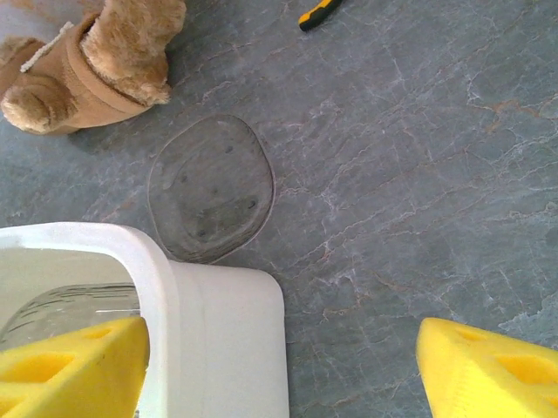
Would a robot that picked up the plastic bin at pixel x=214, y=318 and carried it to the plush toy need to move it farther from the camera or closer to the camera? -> Farther.
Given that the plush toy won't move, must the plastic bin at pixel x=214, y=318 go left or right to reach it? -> Left.
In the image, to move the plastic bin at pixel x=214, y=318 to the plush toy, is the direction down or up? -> Up.
